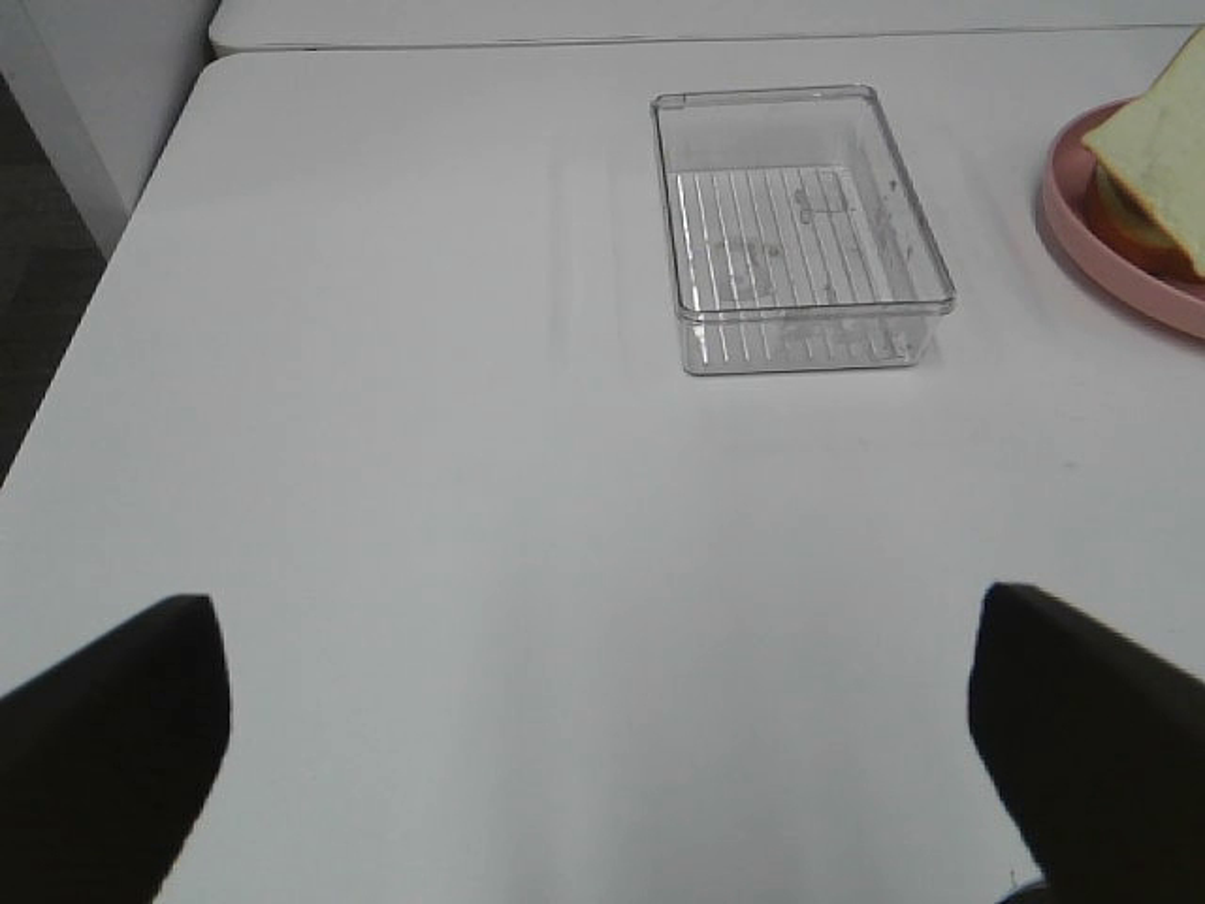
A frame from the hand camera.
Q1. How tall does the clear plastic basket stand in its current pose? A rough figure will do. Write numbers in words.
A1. forty-five millimetres

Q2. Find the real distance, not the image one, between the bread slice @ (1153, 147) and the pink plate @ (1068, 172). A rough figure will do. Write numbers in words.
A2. fifty-four millimetres

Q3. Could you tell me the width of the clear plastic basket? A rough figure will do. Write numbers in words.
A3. one hundred forty-four millimetres

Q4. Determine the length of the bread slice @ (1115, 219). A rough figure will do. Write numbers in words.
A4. seventy-two millimetres

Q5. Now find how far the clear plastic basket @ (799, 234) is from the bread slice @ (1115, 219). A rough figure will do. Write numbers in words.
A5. one hundred sixty-nine millimetres

